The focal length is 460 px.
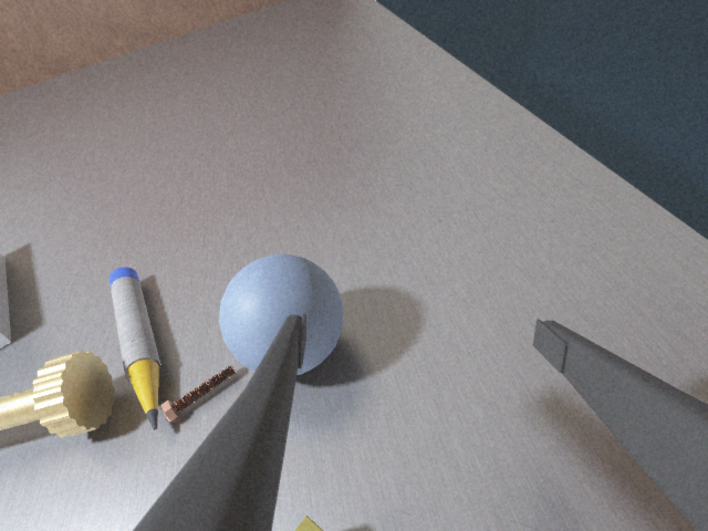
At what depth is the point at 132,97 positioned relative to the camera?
650 mm

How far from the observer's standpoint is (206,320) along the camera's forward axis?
26.6 centimetres

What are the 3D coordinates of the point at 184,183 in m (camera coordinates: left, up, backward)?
(0.151, 0.073, -0.407)

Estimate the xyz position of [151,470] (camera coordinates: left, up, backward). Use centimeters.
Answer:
(9.0, -9.1, -20.2)

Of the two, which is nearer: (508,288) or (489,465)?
(489,465)

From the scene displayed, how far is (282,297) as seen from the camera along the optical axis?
0.186m

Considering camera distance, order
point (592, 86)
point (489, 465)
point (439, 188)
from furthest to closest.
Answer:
point (592, 86), point (439, 188), point (489, 465)

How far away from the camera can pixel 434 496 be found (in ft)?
0.545

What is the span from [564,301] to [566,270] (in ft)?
0.069

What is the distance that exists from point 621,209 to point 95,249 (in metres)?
0.366

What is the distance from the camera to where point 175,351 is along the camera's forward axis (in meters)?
0.253

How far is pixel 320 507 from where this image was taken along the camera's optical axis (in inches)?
6.81

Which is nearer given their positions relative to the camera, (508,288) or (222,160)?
(508,288)

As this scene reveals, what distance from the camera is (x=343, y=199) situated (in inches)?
12.76

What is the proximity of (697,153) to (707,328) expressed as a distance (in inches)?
67.74

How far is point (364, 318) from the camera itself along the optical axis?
237mm

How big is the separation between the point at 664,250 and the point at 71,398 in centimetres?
28.8
